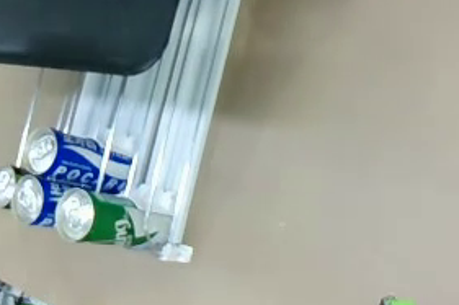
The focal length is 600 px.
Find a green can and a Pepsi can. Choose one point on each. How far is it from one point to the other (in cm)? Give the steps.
Green can: pixel (93, 219), depth ≈ 54.8 cm
Pepsi can: pixel (36, 196), depth ≈ 59.0 cm
Difference in the image plane ≈ 7.3 cm
Depth difference = 59.0 - 54.8 = 4.2 cm
Straight-line distance = √(difference in the image plane² + depth difference²) = √(7.3² + 4.2²) = 8.4 cm
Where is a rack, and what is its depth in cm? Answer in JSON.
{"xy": [152, 114], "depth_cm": 71.1}
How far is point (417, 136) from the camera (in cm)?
54.8
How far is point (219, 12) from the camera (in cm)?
69.3
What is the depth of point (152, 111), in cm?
71.3
